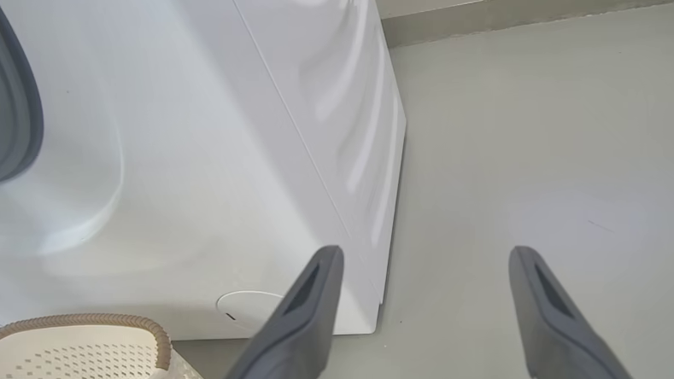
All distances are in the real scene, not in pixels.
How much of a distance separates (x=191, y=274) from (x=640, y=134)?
629mm

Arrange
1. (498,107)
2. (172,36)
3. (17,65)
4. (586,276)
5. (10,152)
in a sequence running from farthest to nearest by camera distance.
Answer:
(498,107)
(586,276)
(10,152)
(17,65)
(172,36)

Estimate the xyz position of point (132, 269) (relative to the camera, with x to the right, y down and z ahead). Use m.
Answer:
(-0.199, 0.079, 0.451)

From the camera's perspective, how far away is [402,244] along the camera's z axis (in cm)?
57.5

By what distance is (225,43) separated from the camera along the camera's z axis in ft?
0.88

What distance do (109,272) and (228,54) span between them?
0.30m

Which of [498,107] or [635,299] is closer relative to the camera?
[635,299]

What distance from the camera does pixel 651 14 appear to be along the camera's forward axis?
76.4 centimetres

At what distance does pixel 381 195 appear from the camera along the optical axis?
55.2 cm

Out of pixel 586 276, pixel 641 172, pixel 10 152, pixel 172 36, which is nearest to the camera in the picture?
pixel 172 36

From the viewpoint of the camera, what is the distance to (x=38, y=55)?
0.30 m

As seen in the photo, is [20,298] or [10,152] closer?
[10,152]

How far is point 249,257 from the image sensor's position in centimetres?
40.1

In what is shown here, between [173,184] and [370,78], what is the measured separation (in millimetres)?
304

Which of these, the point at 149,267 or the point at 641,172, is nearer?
the point at 149,267

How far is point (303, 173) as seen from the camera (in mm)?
348

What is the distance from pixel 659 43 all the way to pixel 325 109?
0.71 m

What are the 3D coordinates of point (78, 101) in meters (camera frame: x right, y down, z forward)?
(-0.178, -0.062, 0.320)

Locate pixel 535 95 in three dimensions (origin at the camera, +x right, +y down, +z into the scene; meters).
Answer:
(0.354, -0.171, 0.704)

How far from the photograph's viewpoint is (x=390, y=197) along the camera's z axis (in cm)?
59.5

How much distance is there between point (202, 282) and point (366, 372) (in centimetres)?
20.1

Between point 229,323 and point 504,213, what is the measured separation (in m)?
0.38

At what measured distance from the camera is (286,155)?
0.33 metres
